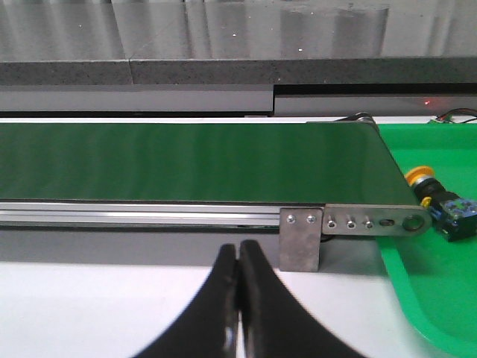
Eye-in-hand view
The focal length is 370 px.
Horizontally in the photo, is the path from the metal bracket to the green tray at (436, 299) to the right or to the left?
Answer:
Right
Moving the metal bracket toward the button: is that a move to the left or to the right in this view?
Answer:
Right
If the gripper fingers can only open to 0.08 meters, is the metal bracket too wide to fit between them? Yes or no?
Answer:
No
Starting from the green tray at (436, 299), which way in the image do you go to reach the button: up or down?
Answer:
Up
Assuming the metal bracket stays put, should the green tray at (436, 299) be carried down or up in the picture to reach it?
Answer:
Up
